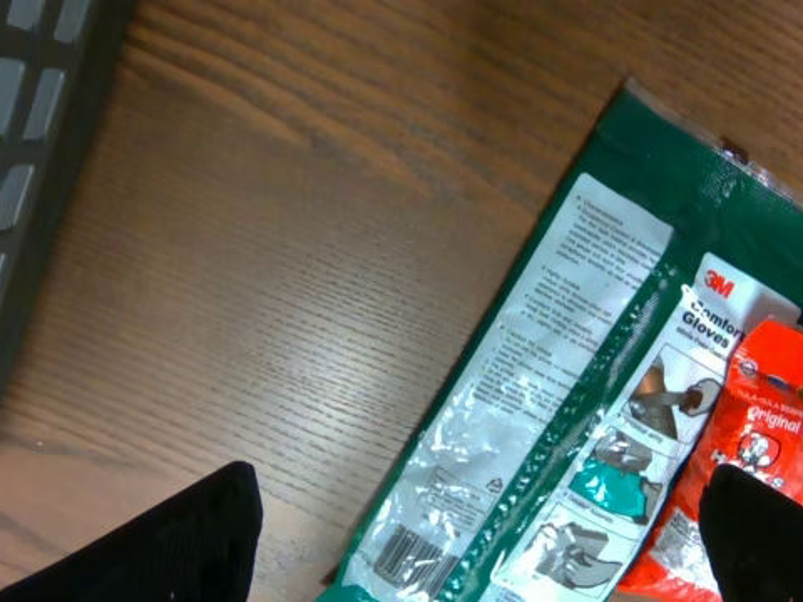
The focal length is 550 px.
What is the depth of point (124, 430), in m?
0.27
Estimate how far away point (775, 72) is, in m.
0.24
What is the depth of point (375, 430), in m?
0.28
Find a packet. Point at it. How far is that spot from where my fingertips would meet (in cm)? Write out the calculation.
Where the fingertips would meet: pixel (472, 493), depth: about 9.5 cm
Packet: pixel (676, 251), depth: about 25.1 cm
Ahead = object depth - fingertip depth = 25.1 - 9.5 = 15.6 cm
Right of the fingertips: about 9.3 cm
Down from the fingertips: about -5.7 cm
Straight-line distance = sqrt(ahead^2 + right^2 + down^2) = sqrt(15.6^2 + 9.3^2 + (-5.7)^2) = 19.0 cm
